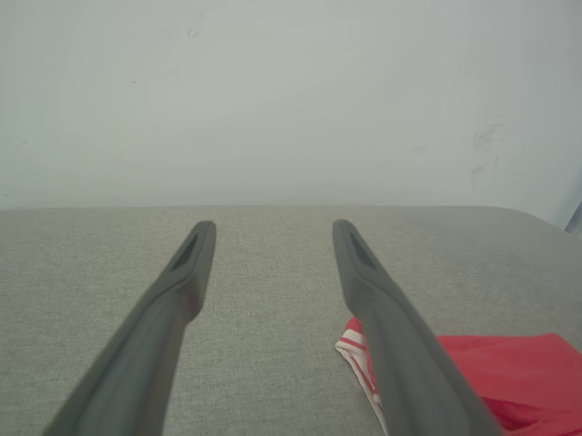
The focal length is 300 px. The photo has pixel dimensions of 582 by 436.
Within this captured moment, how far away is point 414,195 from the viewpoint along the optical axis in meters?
0.799

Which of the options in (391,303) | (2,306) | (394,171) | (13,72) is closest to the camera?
(391,303)

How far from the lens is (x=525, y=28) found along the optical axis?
658 millimetres

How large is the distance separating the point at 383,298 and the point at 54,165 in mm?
707

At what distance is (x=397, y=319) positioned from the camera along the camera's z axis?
0.223 feet

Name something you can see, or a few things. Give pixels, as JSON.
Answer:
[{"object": "garment", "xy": [535, 376]}]

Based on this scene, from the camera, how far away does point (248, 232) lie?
39.9cm

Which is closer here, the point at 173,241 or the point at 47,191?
the point at 173,241

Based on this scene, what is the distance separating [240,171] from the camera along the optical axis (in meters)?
0.653

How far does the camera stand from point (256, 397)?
0.694 ft

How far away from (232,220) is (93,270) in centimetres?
18.3

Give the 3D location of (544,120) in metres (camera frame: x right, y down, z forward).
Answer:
(0.697, -0.268, 0.792)

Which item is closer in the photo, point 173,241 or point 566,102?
point 173,241

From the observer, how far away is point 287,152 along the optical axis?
659mm

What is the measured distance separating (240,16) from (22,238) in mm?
491

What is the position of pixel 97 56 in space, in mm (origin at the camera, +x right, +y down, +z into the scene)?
(-342, -287, 496)

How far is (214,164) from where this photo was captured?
633 mm

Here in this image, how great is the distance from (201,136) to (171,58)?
151 mm
